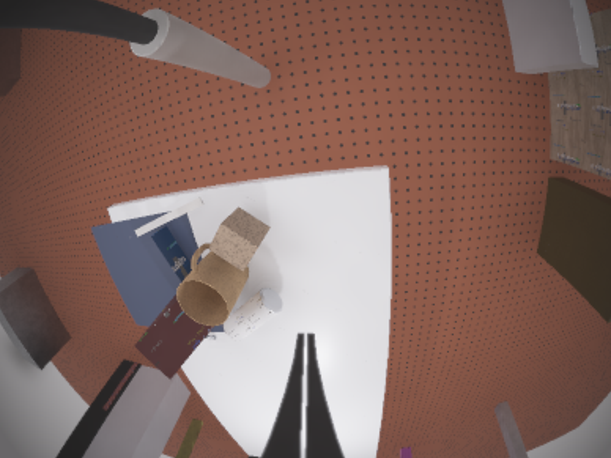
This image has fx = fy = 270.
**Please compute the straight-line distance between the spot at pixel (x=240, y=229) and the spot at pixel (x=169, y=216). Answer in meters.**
0.174

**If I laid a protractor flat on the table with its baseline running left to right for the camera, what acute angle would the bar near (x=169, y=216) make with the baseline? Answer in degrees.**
22

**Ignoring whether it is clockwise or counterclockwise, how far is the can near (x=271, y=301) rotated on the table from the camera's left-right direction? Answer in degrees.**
46

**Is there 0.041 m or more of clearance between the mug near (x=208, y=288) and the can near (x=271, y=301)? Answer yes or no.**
no

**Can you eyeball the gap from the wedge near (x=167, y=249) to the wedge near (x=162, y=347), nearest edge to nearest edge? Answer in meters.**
0.022

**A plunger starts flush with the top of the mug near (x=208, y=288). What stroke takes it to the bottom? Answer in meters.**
0.108

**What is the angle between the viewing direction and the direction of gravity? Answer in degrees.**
24

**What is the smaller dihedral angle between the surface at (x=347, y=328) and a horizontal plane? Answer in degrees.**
0

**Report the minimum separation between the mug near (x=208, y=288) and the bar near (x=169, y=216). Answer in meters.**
0.065

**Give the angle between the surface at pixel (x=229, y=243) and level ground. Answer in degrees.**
0

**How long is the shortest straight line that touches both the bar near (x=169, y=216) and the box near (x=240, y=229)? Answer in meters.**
0.056

